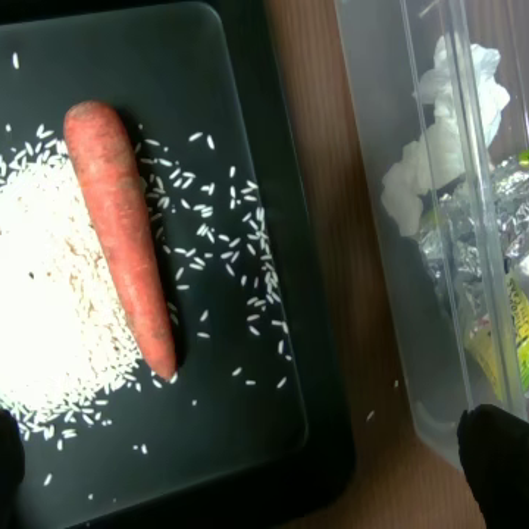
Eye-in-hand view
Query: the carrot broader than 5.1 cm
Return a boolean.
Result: False
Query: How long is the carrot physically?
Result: 13.5 cm
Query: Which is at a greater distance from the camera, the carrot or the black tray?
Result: The black tray
